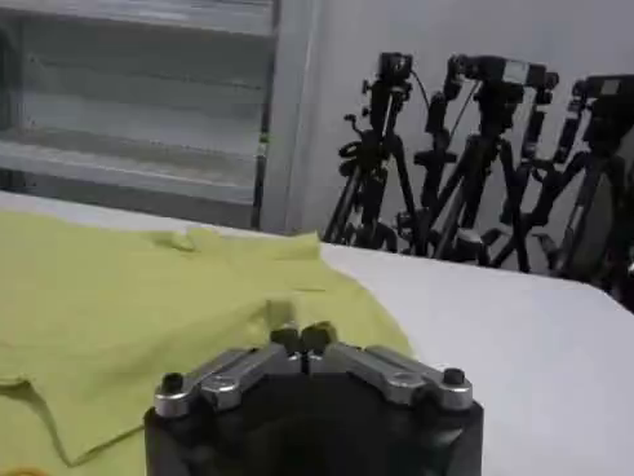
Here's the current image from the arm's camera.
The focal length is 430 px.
<question>how far the surface at x=351, y=190 from the surface at x=416, y=145
Answer in cm. Don't use digits.</question>
<answer>forty-eight centimetres</answer>
<question>Please compute the straight-line distance between the surface at x=36, y=299 and the surface at x=499, y=234. Answer in cm. Don't use digits.</question>
<answer>one hundred fourteen centimetres</answer>
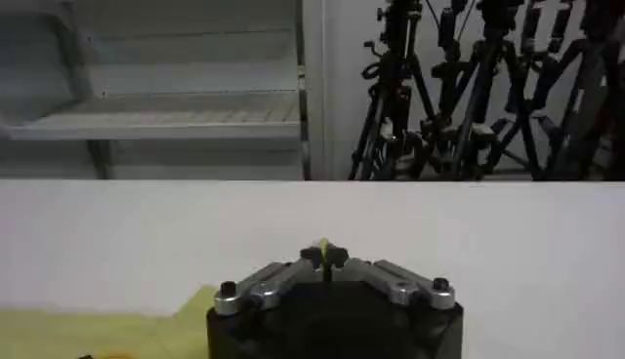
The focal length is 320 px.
<question>how far the surface at x=96, y=214 from the surface at x=42, y=279
Answer in cm. Don't use digits.</question>
<answer>eleven centimetres</answer>
<question>Please compute the straight-line distance between the surface at x=466, y=31 and the surface at x=194, y=75. Answer in cm. Don't use digits.</question>
<answer>one hundred one centimetres</answer>
